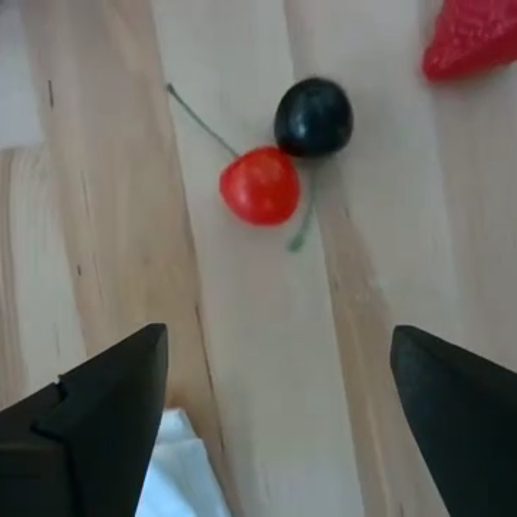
To reach the dark cherry, the small red strawberry at (488,30) would have to move horizontally in the image, toward the left.
The answer for where the dark cherry is vertically in the image relative to the small red strawberry at (488,30) is down.
